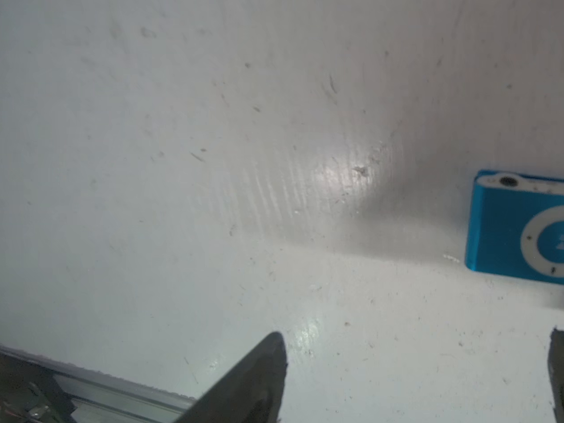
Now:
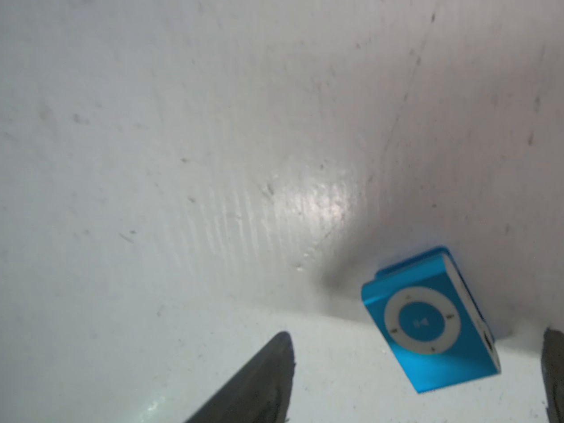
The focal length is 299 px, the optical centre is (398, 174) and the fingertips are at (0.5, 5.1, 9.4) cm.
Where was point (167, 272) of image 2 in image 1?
[238, 188]
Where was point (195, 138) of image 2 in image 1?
[256, 39]
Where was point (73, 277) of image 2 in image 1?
[155, 201]
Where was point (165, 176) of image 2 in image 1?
[230, 85]
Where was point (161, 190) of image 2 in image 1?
[227, 101]
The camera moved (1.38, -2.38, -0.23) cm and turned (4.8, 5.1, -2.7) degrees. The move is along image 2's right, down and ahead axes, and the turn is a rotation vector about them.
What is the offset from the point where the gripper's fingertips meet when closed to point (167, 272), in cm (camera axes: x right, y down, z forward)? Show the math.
Match in image 1: (238, 188)
Lens distortion: small, but non-square pixels can throw off triangulation
Depth by eye ~ 11.5 cm
Right of the camera ~ -9.0 cm
Down from the camera ~ 3.5 cm
From the fingertips = (right, down, depth) - fingertips = (-9.0, 3.5, 11.5) - (0.5, 5.1, 9.4) = (-9.5, -1.6, 2.1) cm
Would the fingertips close on that exact spot? no
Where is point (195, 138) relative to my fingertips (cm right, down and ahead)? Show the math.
Match in image 1: (256, 39)
Lens distortion: small
Corrected for the turn = (256, 39) rotated by (-4.8, -5.1, 2.7) degrees = (234, 56)
Shift in y = 56 - 138 = -82 px
Pixels from centre = 56 - 174 = -118 px
Depth = (focal length * move down - pixels from centre * move ahead) / shift = (299 * (-2.38) - (-118) * (-0.23)) / (-82) = (-711.62 - 27.14) / (-82) = -738.76 / (-82) = 9.0 cm
Right of the camera = (x - centre x) * depth / focal length = (195 - 398) * 9.0 / 299 = -6.1 cm
Down from the camera = (y - centre y) * depth / focal length = (138 - 174) * 9.0 / 299 = -1.1 cm
From the fingertips = (right, down, depth) - fingertips = (-6.1, -1.1, 9.0) - (0.5, 5.1, 9.4) = (-6.6, -6.2, -0.4) cm
Would the fingertips close on that exact spot? no
